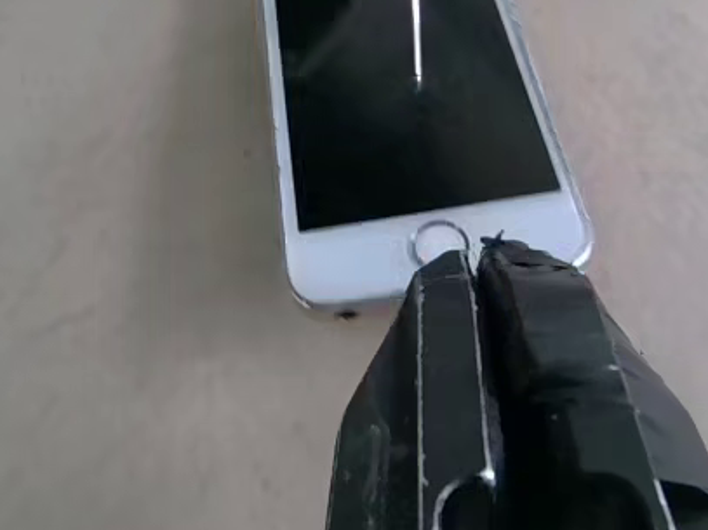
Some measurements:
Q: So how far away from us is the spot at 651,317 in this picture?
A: 12.7 cm
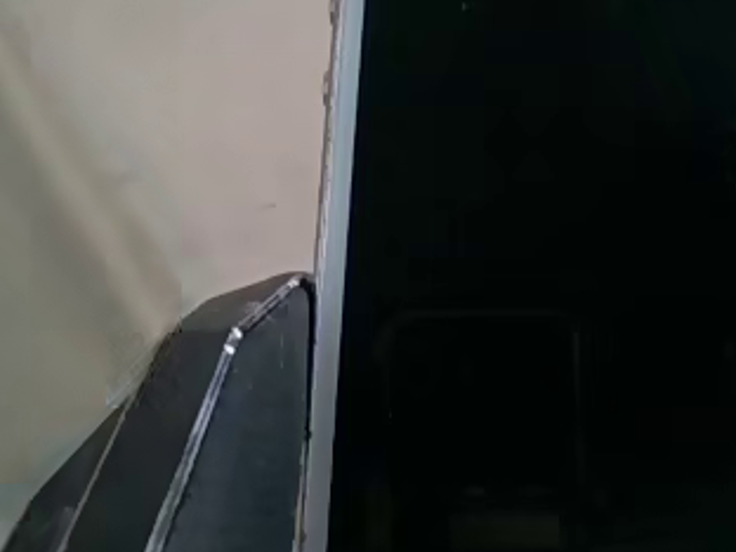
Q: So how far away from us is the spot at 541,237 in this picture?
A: 9.9 cm
